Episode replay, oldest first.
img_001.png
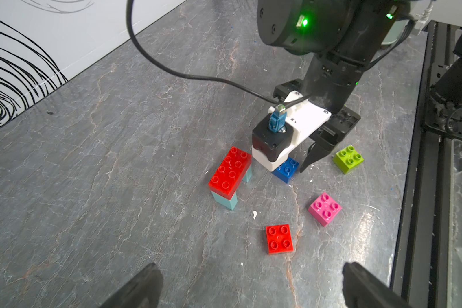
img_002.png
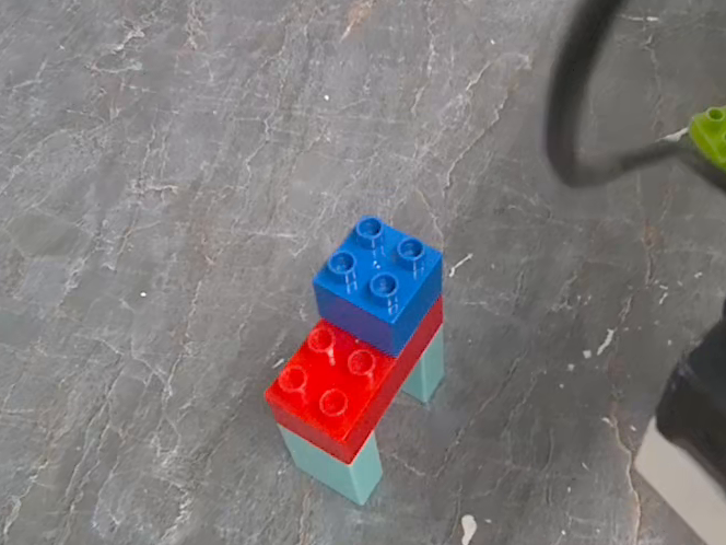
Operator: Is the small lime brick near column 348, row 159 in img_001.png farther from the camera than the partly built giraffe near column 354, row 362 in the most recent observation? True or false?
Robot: True.
